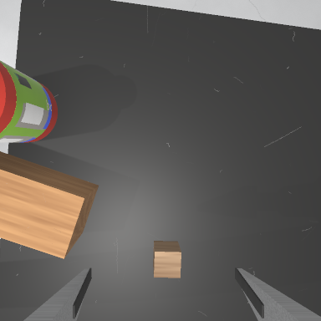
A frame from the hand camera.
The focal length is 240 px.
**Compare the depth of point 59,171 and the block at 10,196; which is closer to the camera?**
the block at 10,196

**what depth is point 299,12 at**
9.5 inches

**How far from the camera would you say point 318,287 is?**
10.4 inches

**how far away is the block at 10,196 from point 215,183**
7.3 inches

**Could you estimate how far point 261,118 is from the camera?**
9.7 inches

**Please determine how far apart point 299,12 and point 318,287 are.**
11.0 inches

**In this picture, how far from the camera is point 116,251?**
9.8 inches

